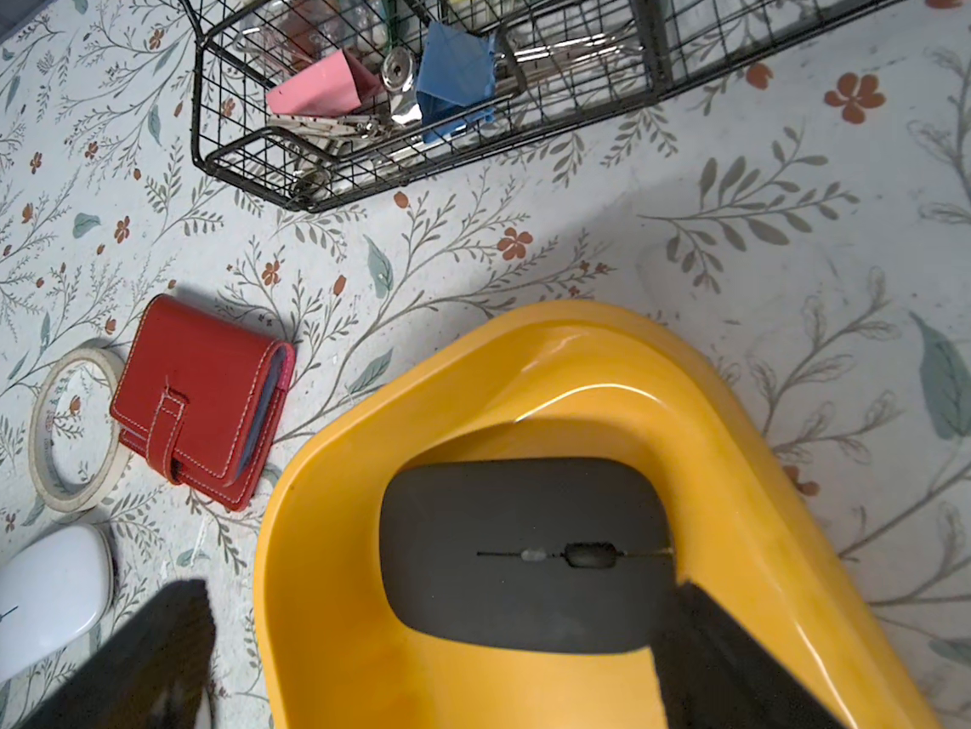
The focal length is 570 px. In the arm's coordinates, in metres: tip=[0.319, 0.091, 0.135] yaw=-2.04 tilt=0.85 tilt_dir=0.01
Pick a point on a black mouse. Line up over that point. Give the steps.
Black mouse: at (519, 555)
Where the gripper would land: (592, 533)
Offset right in the image ~ -0.024 m
Offset up in the image ~ -0.008 m
Image right, in the arm's axes = (cos(yaw), sin(yaw)) = (cos(-2.04), sin(-2.04)) = (-0.452, -0.892)
Image up, in the arm's axes = (-sin(yaw), cos(yaw)) = (0.892, -0.452)
Move = offset right * image right + offset up * image up = -0.024 * (-0.452, -0.892) + (-0.008) * (0.892, -0.452) = (0.004, 0.025) m
Target = tip + move = (0.319, 0.091) + (0.004, 0.025) = (0.323, 0.116) m
Length of the move = sqrt(0.004**2 + 0.025**2) = 0.025 m
Lined up before the move (within 0.02 m)? 0.025 >= 0.02, so no
